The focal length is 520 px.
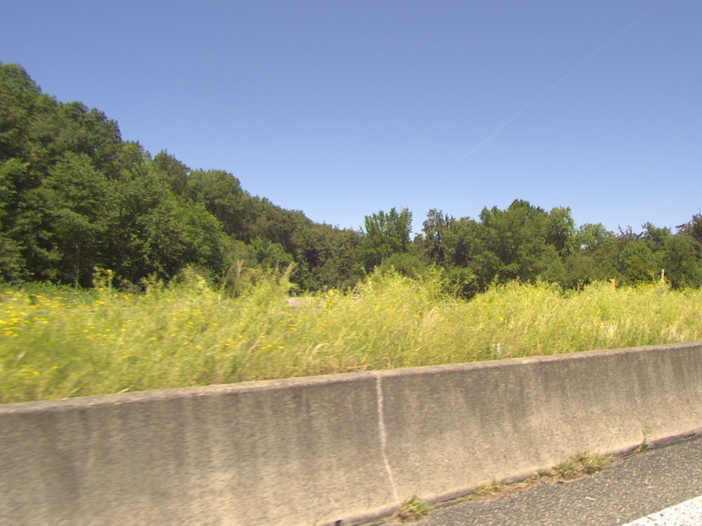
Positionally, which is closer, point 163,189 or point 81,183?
point 81,183

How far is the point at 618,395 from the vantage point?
4479 mm

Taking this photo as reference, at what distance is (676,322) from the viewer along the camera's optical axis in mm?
5580

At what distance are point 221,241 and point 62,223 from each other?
1482cm

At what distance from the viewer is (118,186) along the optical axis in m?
46.1

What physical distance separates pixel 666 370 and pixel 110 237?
50.0 metres

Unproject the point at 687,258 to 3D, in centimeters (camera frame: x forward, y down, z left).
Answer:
(7659, -66, -5136)

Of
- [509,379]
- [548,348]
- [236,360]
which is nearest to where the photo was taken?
[236,360]

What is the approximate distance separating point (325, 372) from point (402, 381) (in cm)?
53

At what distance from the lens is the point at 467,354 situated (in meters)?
4.17

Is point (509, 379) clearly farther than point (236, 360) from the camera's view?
Yes

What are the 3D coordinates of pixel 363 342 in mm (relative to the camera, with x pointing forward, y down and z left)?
(3948, 581, -97)

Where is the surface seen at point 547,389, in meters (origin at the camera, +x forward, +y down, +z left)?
(4.03, 0.97, -1.56)

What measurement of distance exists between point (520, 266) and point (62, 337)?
54.0m

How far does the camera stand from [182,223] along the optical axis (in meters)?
51.2

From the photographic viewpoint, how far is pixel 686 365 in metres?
5.13

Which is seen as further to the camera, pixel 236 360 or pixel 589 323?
pixel 589 323

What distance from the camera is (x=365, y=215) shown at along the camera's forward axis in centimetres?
6863

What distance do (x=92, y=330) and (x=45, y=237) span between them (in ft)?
157

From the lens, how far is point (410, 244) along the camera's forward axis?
65494 millimetres

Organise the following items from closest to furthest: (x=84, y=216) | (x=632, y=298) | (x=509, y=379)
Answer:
(x=509, y=379) < (x=632, y=298) < (x=84, y=216)

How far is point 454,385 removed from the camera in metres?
3.62

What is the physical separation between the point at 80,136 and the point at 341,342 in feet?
200
